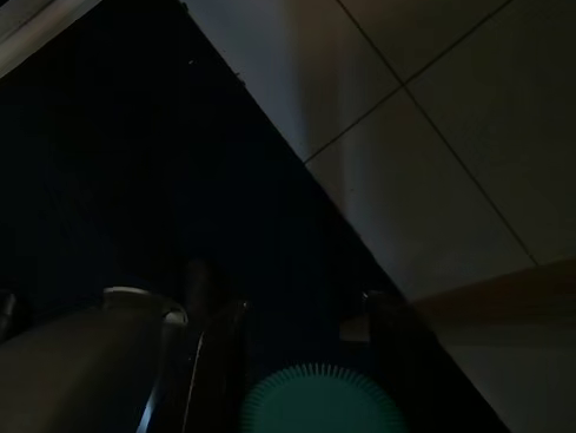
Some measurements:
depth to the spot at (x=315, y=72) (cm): 64.4
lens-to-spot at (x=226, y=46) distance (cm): 63.0
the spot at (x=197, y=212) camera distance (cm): 63.2
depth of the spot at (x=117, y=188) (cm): 61.9
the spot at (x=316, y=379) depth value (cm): 7.9
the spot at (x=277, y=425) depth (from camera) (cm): 7.2
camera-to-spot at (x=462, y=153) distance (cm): 67.4
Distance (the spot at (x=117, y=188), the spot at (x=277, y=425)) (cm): 59.6
